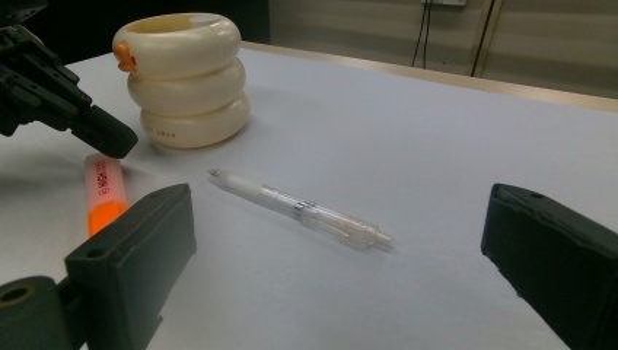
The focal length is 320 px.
Prompt: Please tell me the depth of the spot at [197, 45] as seen from the camera. Use meters. A rough figure will do.
Response: 0.24 m

Prompt: The spot at [439, 67] — depth? Use meters. A rough figure will do.
Response: 1.41 m

Prompt: Say how far the spot at [214, 321] is from the spot at [439, 67]. Use meters. A rough figure will do.
Response: 1.51 m

Prompt: Quick check: how far is the spot at [197, 45] from the spot at [133, 298]? Use meters. A rough figure will do.
Response: 0.22 m

Prompt: Pick the nearer of the spot at [197, 101] and the spot at [133, 298].
Response: The spot at [133, 298]

Prompt: Is the spot at [193, 130] nearer to the point the photo was taken from than the spot at [214, 321]?
Response: No

Prompt: Please give distance of the spot at [193, 130] from the spot at [197, 101]. Use meters. A rough figure will do.
Response: 0.03 m

Prompt: What's the depth to the spot at [437, 177]? Use meters. A rough figure will do.
Response: 0.24 m

